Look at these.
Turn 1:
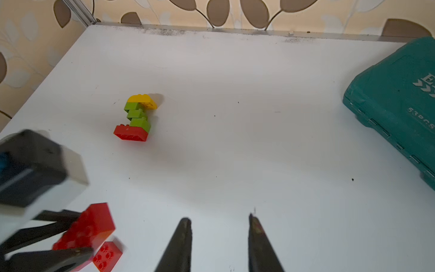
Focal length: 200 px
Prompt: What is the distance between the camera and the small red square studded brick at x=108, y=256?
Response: 14.1 inches

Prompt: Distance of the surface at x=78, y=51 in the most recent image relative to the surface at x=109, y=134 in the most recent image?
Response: 14.9 inches

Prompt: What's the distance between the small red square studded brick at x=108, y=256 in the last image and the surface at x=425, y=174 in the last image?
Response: 20.5 inches

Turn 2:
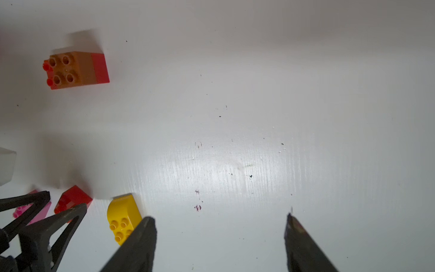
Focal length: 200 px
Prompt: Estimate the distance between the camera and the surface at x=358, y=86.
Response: 7.5 inches

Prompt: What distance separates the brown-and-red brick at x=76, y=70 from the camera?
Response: 7.8 inches

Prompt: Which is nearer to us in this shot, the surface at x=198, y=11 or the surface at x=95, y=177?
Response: The surface at x=198, y=11

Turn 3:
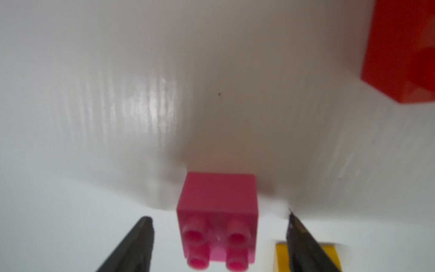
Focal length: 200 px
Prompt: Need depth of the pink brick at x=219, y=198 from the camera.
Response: 3.4 inches

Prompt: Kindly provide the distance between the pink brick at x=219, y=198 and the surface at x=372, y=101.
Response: 2.7 inches

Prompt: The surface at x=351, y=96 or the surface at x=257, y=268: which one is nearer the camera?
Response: The surface at x=351, y=96

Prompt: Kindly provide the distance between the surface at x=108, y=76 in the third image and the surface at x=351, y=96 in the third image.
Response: 3.5 inches

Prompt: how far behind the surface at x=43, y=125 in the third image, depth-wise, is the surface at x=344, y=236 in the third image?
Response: 1.0 inches

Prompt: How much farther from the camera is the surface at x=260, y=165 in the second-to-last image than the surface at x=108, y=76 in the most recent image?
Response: 6.1 inches

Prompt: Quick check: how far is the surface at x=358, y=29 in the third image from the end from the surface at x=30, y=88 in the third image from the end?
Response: 38.3 inches

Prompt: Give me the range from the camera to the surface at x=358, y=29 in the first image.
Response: 18.4 inches

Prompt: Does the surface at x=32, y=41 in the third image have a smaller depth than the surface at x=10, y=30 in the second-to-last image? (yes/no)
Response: Yes

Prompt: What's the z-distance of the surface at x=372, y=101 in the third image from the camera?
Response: 2.9 inches

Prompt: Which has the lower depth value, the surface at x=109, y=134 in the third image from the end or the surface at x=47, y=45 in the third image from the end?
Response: The surface at x=109, y=134 in the third image from the end

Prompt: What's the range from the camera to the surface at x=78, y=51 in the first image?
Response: 25.9 inches

